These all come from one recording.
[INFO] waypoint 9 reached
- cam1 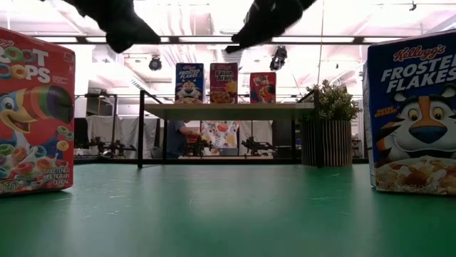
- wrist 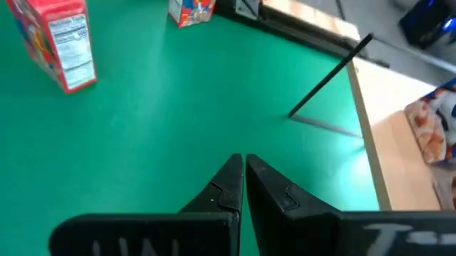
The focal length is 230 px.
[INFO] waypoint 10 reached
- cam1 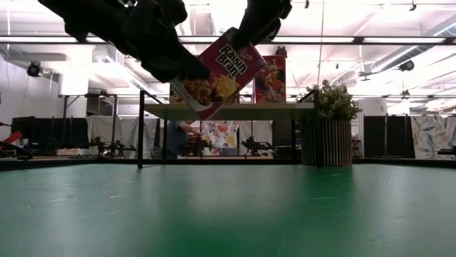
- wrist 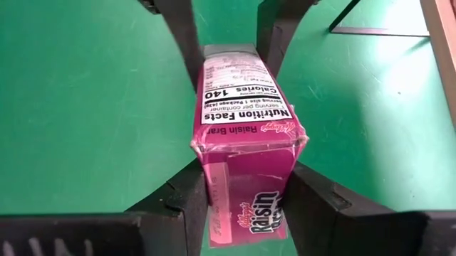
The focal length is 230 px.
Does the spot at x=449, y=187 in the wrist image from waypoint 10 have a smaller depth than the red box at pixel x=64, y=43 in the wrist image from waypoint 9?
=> no
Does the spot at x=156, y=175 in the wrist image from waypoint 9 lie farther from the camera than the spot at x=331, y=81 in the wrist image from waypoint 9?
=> no
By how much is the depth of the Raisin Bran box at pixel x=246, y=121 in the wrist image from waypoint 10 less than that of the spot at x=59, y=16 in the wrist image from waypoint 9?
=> 12.9 centimeters
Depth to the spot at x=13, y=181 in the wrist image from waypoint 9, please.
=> 23.6 centimeters
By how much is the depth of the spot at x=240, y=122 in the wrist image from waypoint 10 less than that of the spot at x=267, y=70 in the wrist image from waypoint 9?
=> 36.1 centimeters
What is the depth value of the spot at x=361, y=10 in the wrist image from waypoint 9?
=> 288.3 centimeters
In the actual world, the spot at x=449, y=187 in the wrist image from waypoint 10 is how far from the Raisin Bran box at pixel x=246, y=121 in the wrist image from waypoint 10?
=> 40.6 centimeters
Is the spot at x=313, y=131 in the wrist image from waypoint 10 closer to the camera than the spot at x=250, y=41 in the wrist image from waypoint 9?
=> yes
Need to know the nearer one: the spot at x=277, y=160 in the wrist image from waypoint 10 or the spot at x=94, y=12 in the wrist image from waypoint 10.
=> the spot at x=277, y=160 in the wrist image from waypoint 10
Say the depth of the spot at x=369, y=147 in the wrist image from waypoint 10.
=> 32.6 centimeters
